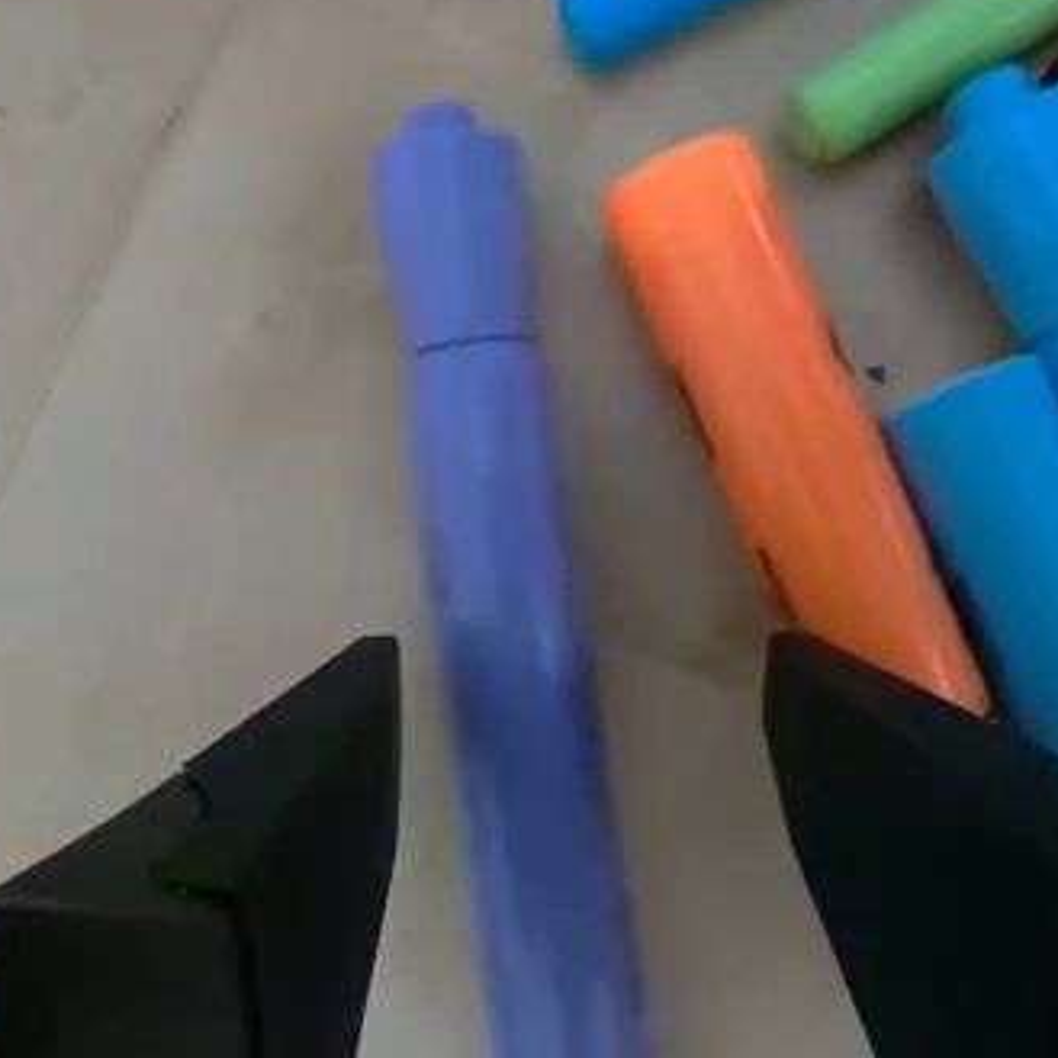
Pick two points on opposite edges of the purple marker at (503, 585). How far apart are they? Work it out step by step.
True size ≈ 1.6 cm
Opposite edges: (431, 595), (577, 575)
Size in the image = √((577 − 431)² + (595 − 575)²) = 147 px
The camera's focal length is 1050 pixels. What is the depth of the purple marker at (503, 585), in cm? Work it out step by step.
Distance from the camera = focal length × true size ÷ size in the image = 1050 × 1.6 ÷ 147 = 11.4 cm
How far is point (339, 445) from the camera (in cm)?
13.0
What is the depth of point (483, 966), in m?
0.114
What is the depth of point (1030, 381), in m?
0.108
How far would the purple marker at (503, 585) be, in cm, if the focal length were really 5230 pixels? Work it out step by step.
Distance from the camera = focal length × true size ÷ size in the image = 5230 × 1.6 ÷ 147 = 56.9 cm
